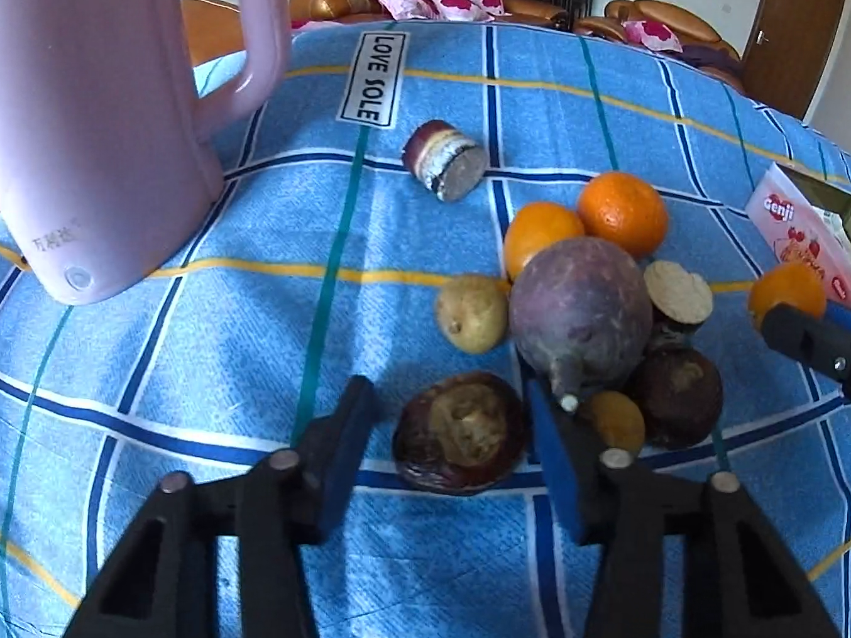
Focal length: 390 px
[request] Please report the distance between the lens and the pale brown fruit at column 472, row 312. Roughly is fine.
[reply] 127 mm
[request] Is the small can at column 445, row 160 more than 90 mm wide, edge to edge? True or false?
[reply] false
[request] Estimate how far from the lens the blue checked tablecloth at column 146, row 361 is. Roughly is fine.
[reply] 118 mm
[request] In terms of distance to the camera, which is greater: the small can at column 445, row 160 or the split dark fruit at column 461, row 434?
[reply] the small can
